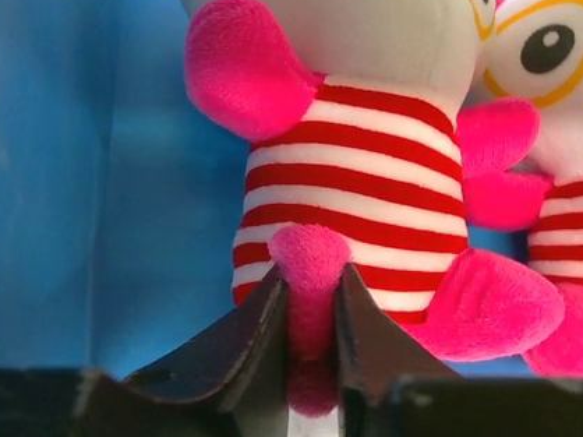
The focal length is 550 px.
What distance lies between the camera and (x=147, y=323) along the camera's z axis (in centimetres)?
20.1

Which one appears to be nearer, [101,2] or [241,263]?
[241,263]

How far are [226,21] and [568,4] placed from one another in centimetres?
13.9

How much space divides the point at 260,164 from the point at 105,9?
3.52 inches

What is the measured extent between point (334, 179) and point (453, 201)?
0.041 m

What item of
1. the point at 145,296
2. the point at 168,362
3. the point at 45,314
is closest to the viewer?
the point at 168,362

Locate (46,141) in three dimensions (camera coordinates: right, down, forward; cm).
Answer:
(-5.6, -1.8, 13.0)

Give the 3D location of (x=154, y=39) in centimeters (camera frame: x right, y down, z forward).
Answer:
(-6.0, -7.8, 24.3)

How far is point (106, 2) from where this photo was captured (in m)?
0.200

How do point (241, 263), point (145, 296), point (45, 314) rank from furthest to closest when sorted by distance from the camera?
point (145, 296) > point (241, 263) > point (45, 314)

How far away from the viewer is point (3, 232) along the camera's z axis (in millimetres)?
104

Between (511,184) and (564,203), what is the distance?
0.020 meters

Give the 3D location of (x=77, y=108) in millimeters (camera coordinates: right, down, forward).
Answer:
(-60, -31, 159)

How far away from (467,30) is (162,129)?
4.96 inches

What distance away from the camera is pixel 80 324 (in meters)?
0.177

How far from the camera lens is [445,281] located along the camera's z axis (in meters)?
0.161

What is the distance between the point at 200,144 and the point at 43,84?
0.347ft

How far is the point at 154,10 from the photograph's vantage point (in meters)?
0.249

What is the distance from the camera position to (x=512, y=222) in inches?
8.03

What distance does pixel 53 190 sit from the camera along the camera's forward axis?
0.450 ft

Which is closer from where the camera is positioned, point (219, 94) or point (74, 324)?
point (219, 94)

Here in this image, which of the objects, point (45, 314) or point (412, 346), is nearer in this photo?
point (412, 346)

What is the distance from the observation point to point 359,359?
8.2cm
